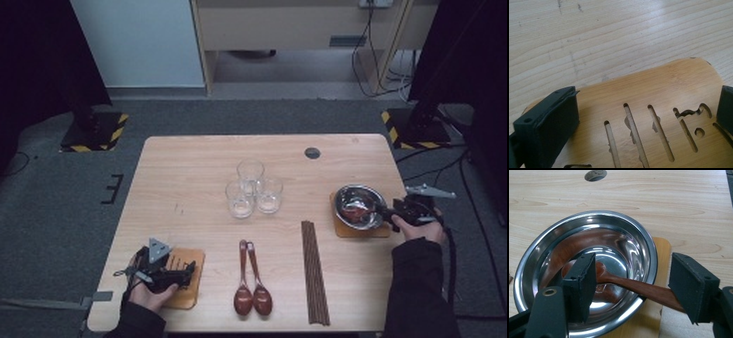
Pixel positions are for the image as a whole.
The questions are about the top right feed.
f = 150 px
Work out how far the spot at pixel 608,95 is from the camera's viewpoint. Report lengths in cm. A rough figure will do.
11
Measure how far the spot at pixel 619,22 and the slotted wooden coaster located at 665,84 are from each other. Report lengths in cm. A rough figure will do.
9
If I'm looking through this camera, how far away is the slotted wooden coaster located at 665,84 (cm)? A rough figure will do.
11
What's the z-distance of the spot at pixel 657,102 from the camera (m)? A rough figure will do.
0.10
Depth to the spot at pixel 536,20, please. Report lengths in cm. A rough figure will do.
17
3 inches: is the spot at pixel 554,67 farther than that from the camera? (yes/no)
yes
